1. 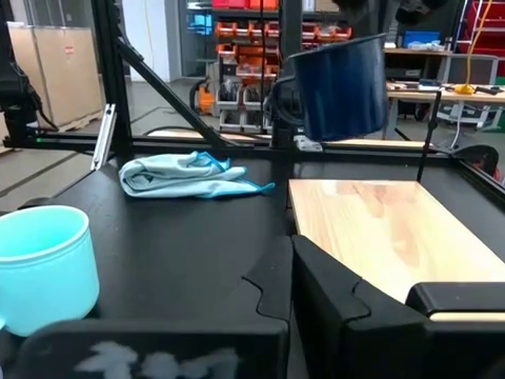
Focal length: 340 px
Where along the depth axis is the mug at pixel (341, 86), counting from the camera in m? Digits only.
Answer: 0.31
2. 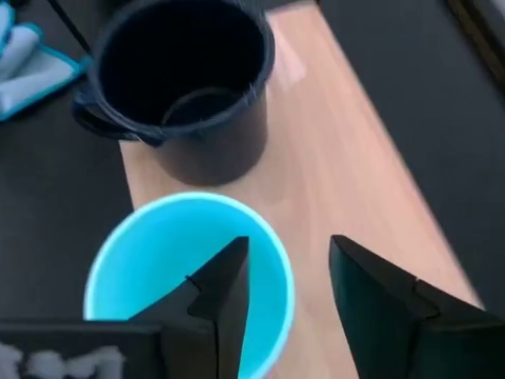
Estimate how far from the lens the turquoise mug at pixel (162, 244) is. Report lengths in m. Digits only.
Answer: 0.16
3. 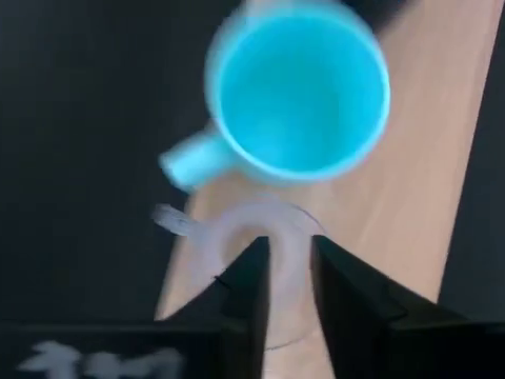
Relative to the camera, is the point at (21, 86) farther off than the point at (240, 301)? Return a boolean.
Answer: true
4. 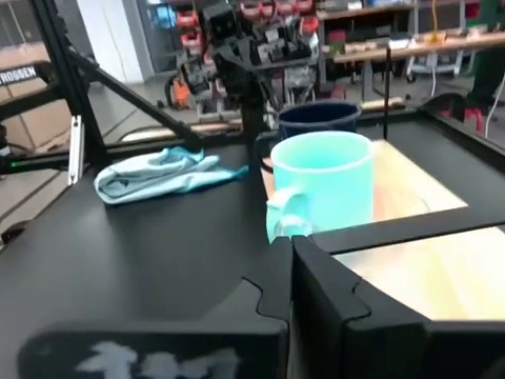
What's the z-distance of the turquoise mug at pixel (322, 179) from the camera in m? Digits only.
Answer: 0.26
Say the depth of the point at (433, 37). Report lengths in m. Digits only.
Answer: 2.54
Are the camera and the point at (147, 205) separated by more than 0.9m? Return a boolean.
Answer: false
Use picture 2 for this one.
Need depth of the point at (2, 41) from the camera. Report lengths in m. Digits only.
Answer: 0.35
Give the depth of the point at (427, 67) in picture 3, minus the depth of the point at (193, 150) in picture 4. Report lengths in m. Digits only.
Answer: -0.48
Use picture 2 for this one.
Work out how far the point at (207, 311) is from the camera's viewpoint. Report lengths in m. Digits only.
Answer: 0.06
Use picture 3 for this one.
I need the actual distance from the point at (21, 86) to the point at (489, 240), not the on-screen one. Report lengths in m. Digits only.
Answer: 0.43
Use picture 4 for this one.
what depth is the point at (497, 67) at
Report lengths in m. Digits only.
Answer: 3.05
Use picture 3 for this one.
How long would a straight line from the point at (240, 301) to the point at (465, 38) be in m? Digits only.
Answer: 0.30
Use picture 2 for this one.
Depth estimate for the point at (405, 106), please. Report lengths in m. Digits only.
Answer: 0.32
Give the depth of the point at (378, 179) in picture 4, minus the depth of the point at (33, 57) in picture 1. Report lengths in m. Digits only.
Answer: -2.67
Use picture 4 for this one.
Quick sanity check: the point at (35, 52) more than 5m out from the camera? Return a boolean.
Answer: false
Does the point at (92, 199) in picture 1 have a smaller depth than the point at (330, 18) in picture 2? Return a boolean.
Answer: false
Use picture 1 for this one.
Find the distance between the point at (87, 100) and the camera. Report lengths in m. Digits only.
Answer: 3.74
